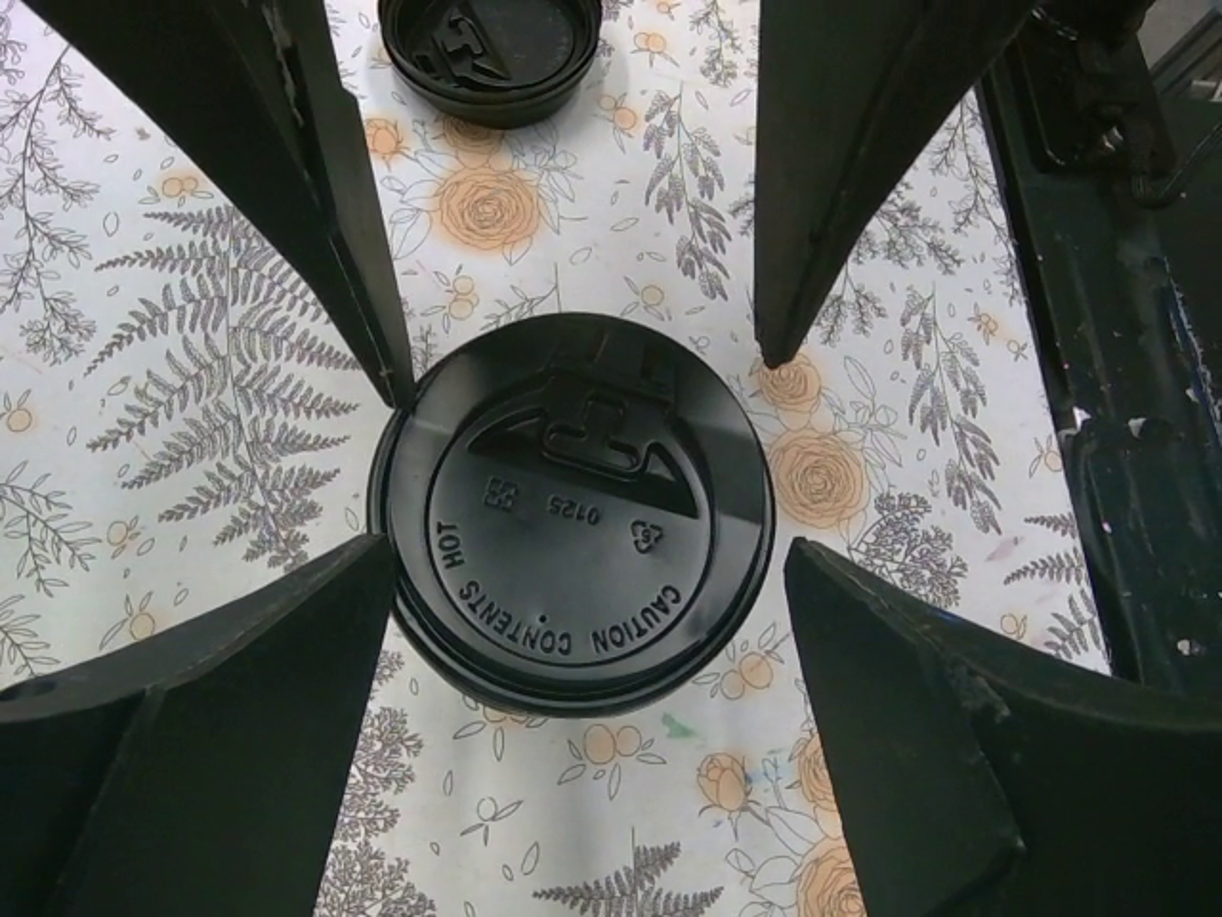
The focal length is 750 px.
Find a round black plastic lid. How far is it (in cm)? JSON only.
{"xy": [569, 491], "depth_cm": 15.5}
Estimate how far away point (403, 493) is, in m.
0.152
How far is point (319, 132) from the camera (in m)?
0.107
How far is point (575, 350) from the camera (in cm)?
16.5
